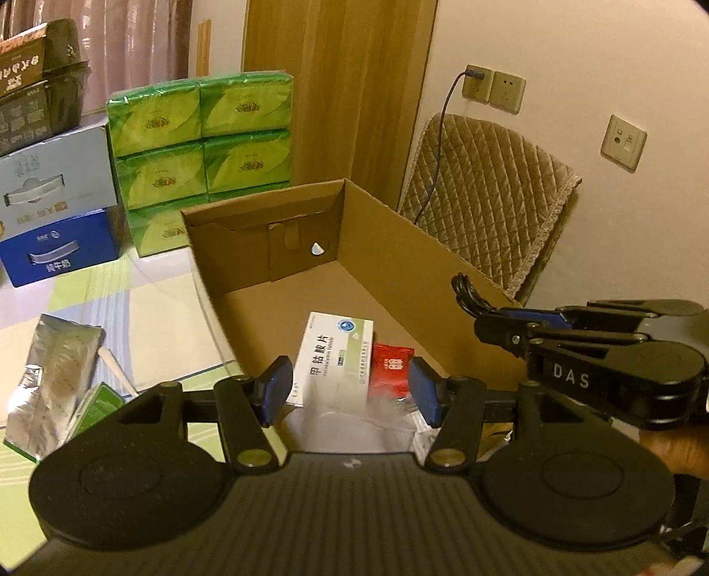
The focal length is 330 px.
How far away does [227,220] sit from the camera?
0.333 m

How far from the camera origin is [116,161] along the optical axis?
32.6 cm

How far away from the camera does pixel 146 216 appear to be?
393mm

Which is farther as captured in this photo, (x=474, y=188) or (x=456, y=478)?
(x=474, y=188)

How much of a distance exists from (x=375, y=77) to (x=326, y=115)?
0.153 metres

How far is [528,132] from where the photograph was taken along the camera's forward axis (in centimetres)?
57.8

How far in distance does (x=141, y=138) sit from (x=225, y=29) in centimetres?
46.4

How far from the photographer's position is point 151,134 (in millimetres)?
332

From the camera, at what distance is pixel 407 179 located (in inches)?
35.69

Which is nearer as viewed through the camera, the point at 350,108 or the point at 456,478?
the point at 456,478

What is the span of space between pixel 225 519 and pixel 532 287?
0.781 meters

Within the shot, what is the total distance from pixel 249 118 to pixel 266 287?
228 millimetres

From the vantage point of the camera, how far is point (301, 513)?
0.150 feet

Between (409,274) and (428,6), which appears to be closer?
(409,274)

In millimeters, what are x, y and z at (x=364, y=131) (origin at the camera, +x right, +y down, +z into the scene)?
(25, -376, 759)

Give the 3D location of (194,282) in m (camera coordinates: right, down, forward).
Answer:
(-0.207, -0.002, 0.393)

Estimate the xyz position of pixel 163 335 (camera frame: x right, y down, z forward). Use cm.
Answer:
(-21.5, 5.7, 32.5)

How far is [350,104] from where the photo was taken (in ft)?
2.267

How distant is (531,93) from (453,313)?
1.804 feet

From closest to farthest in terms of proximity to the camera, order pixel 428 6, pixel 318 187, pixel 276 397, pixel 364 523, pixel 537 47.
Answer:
1. pixel 364 523
2. pixel 276 397
3. pixel 318 187
4. pixel 537 47
5. pixel 428 6

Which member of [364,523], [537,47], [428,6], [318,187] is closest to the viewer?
[364,523]

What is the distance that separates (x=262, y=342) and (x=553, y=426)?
31.3 cm

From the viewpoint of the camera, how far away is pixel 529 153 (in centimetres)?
55.6
